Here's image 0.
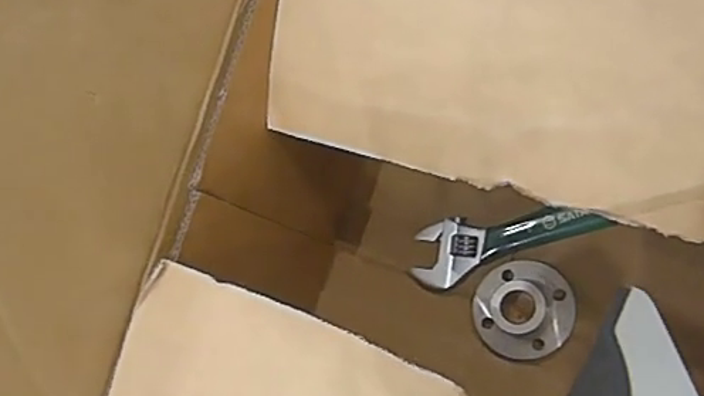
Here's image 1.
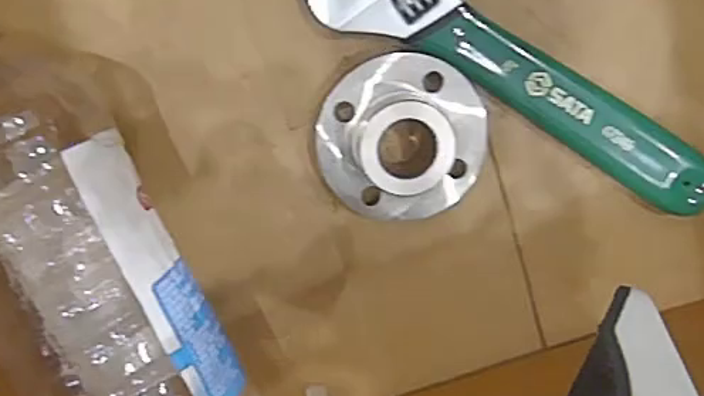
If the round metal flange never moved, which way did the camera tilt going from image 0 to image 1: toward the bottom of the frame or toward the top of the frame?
toward the bottom of the frame

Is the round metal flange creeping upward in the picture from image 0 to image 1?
yes

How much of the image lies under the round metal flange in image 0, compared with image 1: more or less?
less

